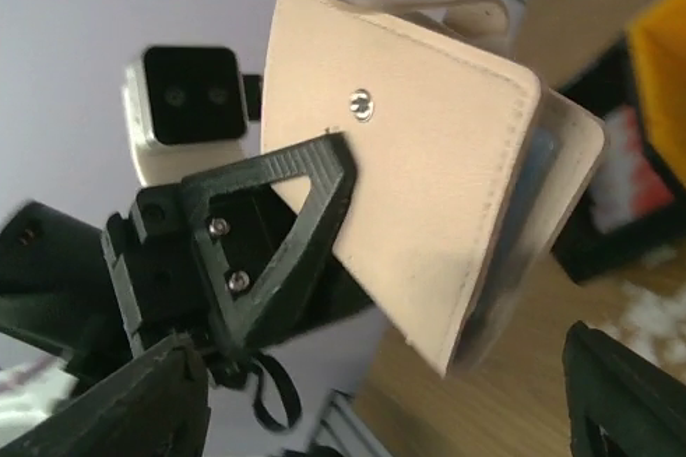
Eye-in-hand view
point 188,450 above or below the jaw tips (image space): below
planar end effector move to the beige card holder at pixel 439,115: 1 cm to the right / 3 cm up
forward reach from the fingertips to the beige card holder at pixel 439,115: 4 cm
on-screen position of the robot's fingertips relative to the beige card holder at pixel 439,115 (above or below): below
